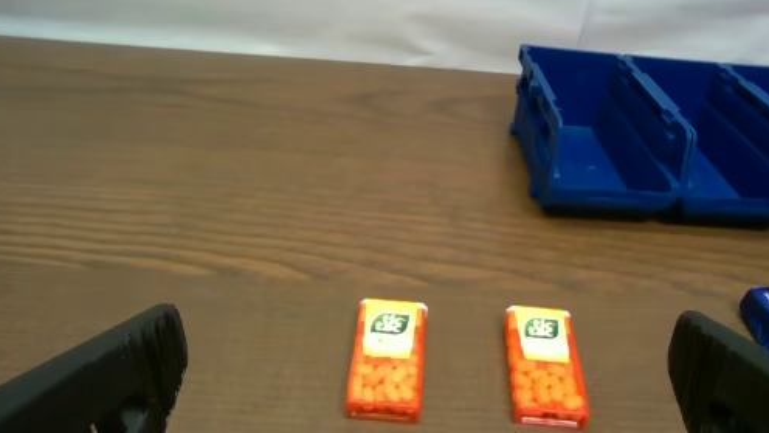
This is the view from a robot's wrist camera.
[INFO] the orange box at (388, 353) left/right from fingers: left by 2 cm
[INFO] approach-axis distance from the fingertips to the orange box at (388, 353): 12 cm
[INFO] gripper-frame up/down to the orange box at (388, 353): down by 13 cm
